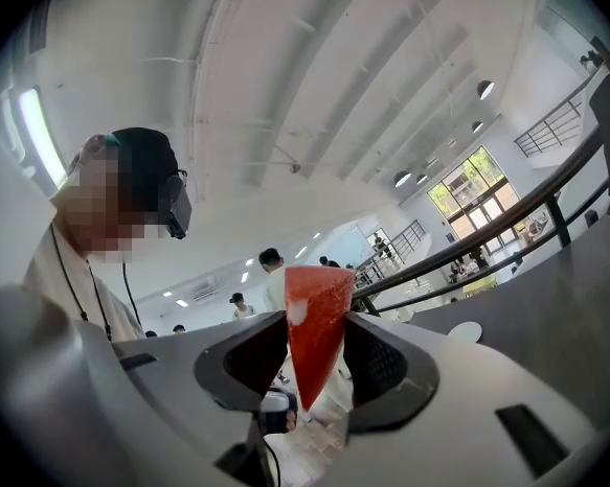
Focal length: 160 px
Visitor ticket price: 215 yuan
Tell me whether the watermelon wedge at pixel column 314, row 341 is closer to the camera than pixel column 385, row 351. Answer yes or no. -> no
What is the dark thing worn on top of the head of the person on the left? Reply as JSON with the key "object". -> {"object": "cap"}
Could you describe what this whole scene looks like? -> This is a wide, fisheye view of a bright indoor hall with a white beamed ceiling, hanging lamps and tall windows at the far end. Several people are around the space, including one close by on the left whose face is blurred. In the foreground, a gripper is holding something red.
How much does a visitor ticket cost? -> 215 yuan
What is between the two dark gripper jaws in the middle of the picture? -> A red, wedge-shaped piece that looks like watermelon is between the jaws.
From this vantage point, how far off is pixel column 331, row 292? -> Relative to the camera, pixel column 331, row 292 sits at a depth of 0.09 m.
